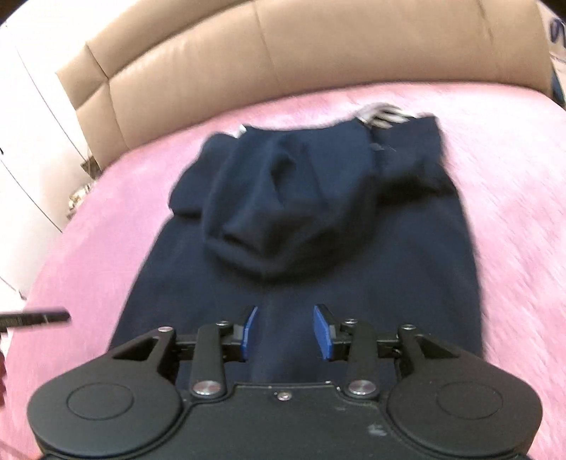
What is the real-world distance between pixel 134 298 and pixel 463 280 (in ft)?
1.387

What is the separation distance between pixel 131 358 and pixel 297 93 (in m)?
0.768

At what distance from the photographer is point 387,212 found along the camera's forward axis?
0.301m

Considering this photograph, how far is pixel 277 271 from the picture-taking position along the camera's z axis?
0.275 meters

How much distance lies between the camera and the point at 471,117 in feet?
1.334

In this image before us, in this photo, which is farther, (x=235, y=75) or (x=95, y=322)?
(x=235, y=75)

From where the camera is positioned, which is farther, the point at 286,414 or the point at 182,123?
the point at 182,123

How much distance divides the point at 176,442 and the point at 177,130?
0.964m

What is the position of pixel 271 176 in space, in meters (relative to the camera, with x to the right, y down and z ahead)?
(-0.023, -0.095, 0.353)

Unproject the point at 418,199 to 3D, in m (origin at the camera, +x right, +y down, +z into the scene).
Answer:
(0.163, -0.058, 0.296)

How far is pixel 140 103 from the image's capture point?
0.733 metres

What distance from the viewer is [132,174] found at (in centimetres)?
73.4

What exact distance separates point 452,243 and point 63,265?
91.7cm

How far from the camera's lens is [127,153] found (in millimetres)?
927

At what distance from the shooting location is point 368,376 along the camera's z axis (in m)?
0.059

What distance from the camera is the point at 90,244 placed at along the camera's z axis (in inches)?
22.17

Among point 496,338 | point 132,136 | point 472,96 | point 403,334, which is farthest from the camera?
point 132,136

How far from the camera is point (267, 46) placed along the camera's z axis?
22.09 inches

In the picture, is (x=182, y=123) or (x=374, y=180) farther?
(x=182, y=123)

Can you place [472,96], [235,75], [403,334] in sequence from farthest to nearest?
1. [235,75]
2. [472,96]
3. [403,334]

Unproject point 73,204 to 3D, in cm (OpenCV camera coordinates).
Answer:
(-119.1, -22.8, 108.8)

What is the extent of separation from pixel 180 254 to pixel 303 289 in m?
0.202

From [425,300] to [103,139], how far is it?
4.082 feet
